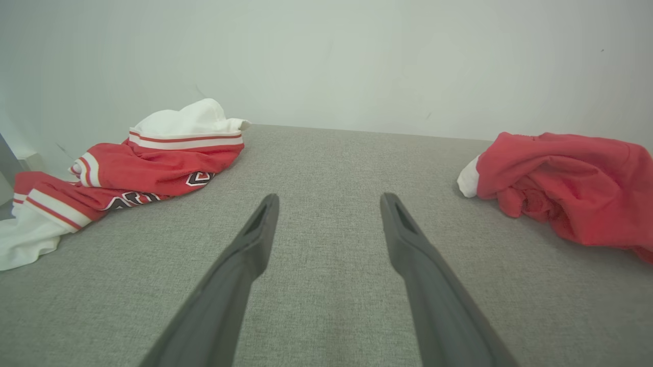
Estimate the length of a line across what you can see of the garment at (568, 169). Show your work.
Physical span ≈ 10.1 cm
Edges: (552, 228), (578, 135)
Apparent span = √((578 - 552)² + (228 - 135)²) = 97 px
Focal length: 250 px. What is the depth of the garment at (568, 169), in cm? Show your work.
Depth = focal length · physical span / apparent span = 250 · 10.1 / 97 = 26.0 cm
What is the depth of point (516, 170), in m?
0.257
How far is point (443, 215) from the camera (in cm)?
27.6
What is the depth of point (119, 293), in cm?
19.3
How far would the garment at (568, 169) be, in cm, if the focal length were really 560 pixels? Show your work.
Depth = focal length · physical span / apparent span = 560 · 10.1 / 97 = 58.3 cm
